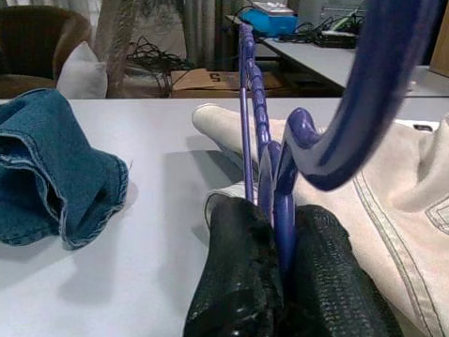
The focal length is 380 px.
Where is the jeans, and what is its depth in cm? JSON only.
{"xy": [23, 160], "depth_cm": 25.6}
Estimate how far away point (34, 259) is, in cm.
29.0
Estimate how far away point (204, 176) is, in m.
0.424
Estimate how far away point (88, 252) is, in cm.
30.2
